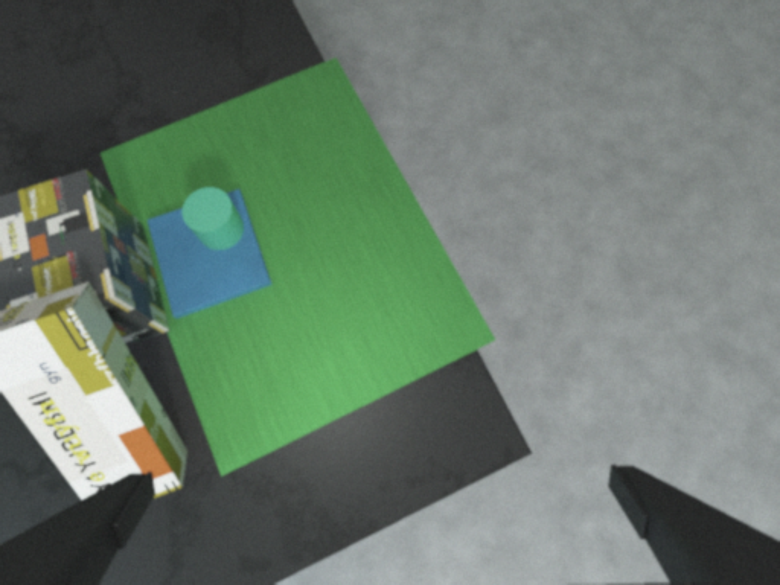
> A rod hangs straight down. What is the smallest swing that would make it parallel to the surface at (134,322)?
about 0°
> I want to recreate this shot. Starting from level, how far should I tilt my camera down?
about 72°
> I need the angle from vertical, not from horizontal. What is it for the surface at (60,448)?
about 46°
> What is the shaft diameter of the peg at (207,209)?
about 37 millimeters
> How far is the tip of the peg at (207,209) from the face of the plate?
about 35 millimeters
